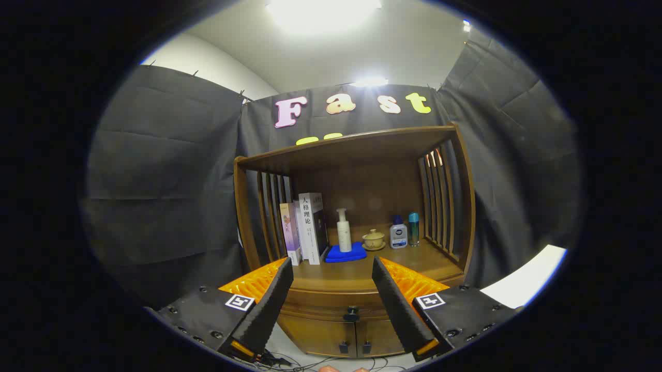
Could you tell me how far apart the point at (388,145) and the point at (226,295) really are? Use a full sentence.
The estimated distance from the point at (226,295) to the point at (388,145) is 0.430 meters.
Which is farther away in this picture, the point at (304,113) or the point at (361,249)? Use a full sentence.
Ranking the point at (304,113) and the point at (361,249) by depth, the farther comes out as the point at (304,113).
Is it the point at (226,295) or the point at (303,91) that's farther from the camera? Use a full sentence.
Out of the point at (226,295) and the point at (303,91), the one further from the camera is the point at (303,91).
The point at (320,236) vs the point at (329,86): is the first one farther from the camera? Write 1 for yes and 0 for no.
0
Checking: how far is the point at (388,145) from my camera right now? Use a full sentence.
In camera coordinates, the point at (388,145) has a depth of 0.390 meters.
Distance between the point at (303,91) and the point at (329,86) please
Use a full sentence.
Between the point at (303,91) and the point at (329,86), the distance is 0.205 meters.
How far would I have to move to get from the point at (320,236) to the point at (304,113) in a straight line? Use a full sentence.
The vector from the point at (320,236) to the point at (304,113) has a length of 0.964 meters.
